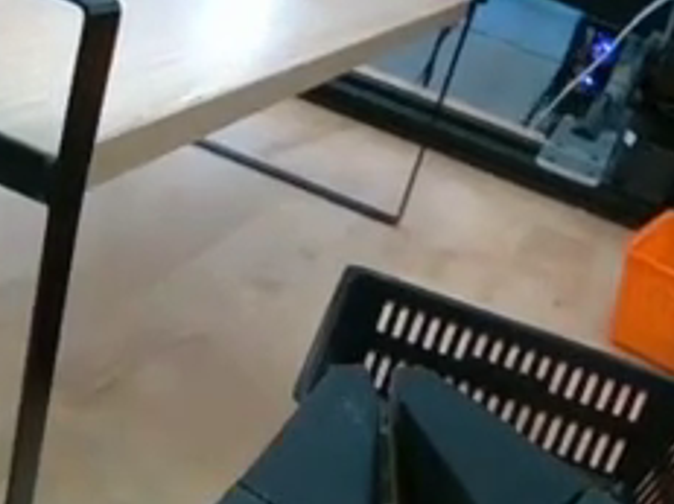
<question>How far is the spot at pixel (246,365) from the spot at pixel (214,246)?
a. 7.4 inches
b. 1.5 inches
c. 2.5 inches
d. 4.3 inches</question>
<answer>d.</answer>
<question>Measure how far the spot at pixel (436,219) and the spot at pixel (614,397) are from each other.
a. 9.7 inches
b. 15.9 inches</question>
<answer>a.</answer>
<question>Quick one: the spot at pixel (51,310) or the spot at pixel (214,246), which is farther out from the camera?
a. the spot at pixel (214,246)
b. the spot at pixel (51,310)</question>
<answer>a.</answer>
<question>Which one is deeper in the image, the spot at pixel (118,496) or the spot at pixel (614,397)?
a. the spot at pixel (614,397)
b. the spot at pixel (118,496)</question>
<answer>a.</answer>
<question>Is the separation between the spot at pixel (617,394) and the camera under 6.9 inches?
a. Yes
b. No</question>
<answer>b.</answer>
<question>What's the z-distance of the spot at pixel (436,219) from the camera?
a. 24.7 inches
b. 11.7 inches</question>
<answer>a.</answer>
<question>Between the spot at pixel (51,310) and the spot at pixel (118,496), how far is it?
a. 2.8 inches
b. 5.3 inches
c. 10.1 inches
d. 19.3 inches</question>
<answer>b.</answer>
